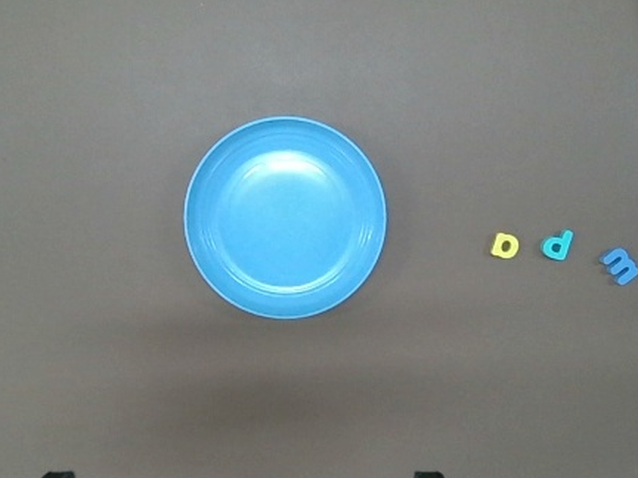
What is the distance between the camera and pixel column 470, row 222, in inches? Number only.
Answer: 23.4
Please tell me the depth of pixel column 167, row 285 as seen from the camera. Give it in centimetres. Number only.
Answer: 58.1
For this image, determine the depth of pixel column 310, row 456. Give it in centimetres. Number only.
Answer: 60.7
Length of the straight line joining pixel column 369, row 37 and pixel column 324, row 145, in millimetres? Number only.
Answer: 114
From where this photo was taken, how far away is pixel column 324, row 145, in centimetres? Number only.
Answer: 56.4
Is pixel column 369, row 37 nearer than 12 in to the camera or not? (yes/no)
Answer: no
